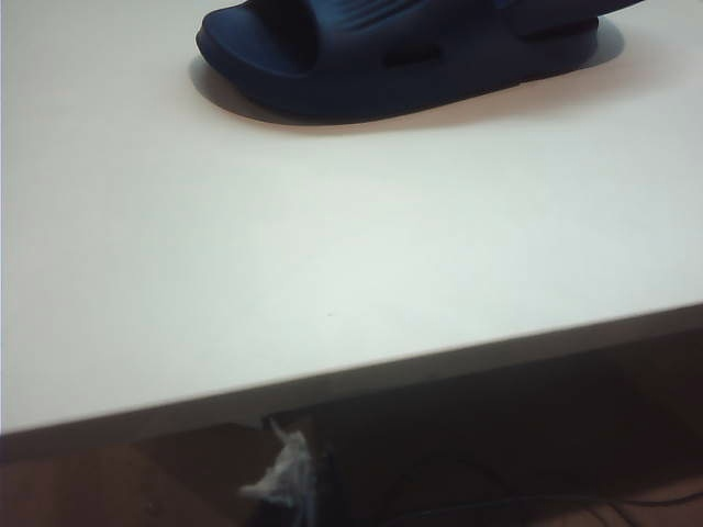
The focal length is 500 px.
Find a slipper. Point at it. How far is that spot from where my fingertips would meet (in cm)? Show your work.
Where the fingertips would meet: at (312, 464), depth ≈ 9.5 cm
Slipper: at (341, 59), depth ≈ 26.9 cm
Forward = object depth - fingertip depth = 26.9 - 9.5 = 17.4 cm
Right of the fingertips ≈ -0.1 cm
Down from the fingertips ≈ -14.8 cm
Straight-line distance = sqrt(forward^2 + right^2 + down^2) = sqrt(17.4^2 + (-0.1)^2 + (-14.8)^2) = 22.8 cm
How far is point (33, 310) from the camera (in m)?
0.191
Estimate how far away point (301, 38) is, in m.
0.294
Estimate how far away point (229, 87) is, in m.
0.304
